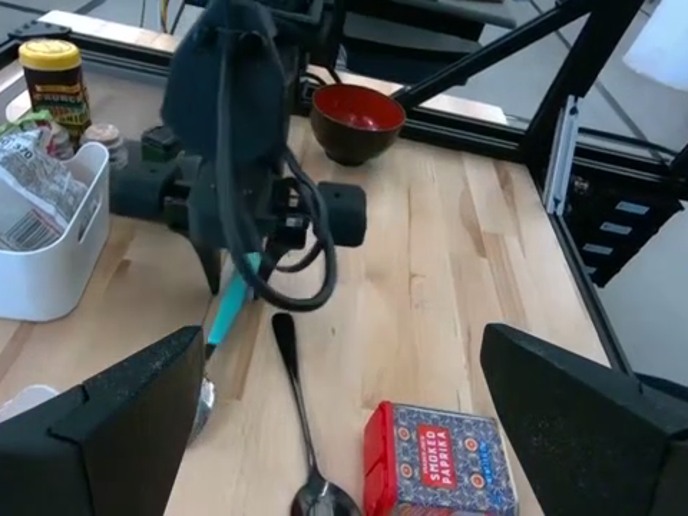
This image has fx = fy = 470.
What is the depth value of the surface at (572,60)?
59.7 centimetres
Checking: how far is the surface at (136,98) from the surface at (525,238)?
51.8 centimetres
Farther one, the surface at (317,152) or the surface at (303,215)?
the surface at (317,152)
Say whether the surface at (667,149) sits closer to the lens than the surface at (525,238) does. True or false?
false
At what distance from the camera does the surface at (521,211) appear?
60.2 centimetres
what is distance between the surface at (572,60) and the surface at (667,149)
30.0 centimetres
